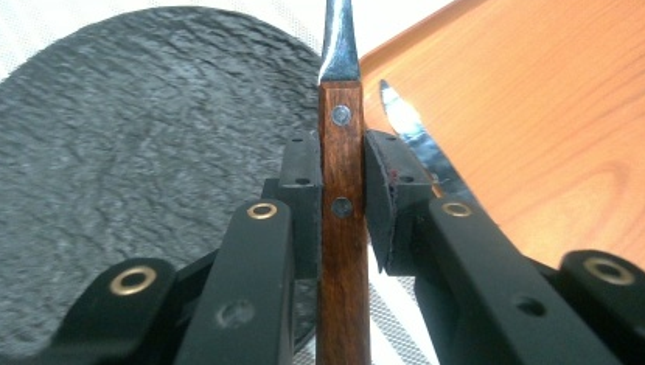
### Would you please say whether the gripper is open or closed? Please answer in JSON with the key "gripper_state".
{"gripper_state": "closed"}

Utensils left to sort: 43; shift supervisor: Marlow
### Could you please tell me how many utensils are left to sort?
43 utensils

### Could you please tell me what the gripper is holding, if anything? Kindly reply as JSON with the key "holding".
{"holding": "a utensil with a brown wooden handle and a metal neck"}

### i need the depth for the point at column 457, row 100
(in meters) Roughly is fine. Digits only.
0.22

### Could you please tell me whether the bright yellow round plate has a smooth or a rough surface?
The round plate is dark grey, and its surface is rough.

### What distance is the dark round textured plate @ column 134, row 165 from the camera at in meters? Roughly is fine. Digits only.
0.19

